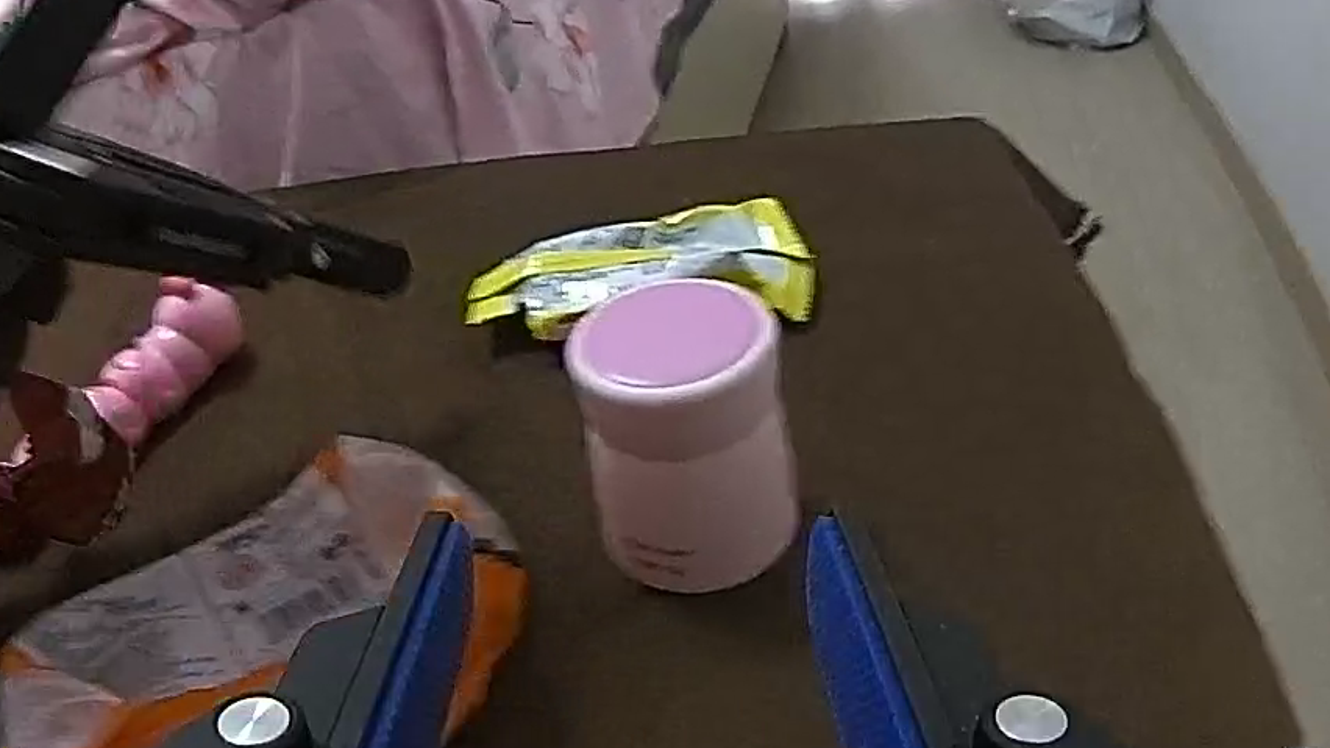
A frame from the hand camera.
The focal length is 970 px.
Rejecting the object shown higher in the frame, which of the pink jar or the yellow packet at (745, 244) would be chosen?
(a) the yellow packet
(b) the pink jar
b
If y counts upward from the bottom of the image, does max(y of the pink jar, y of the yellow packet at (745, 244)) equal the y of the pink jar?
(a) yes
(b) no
b
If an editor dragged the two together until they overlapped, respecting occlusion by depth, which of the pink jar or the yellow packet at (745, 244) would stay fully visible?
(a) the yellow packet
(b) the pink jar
b
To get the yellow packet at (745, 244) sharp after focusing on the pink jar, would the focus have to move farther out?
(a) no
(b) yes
b
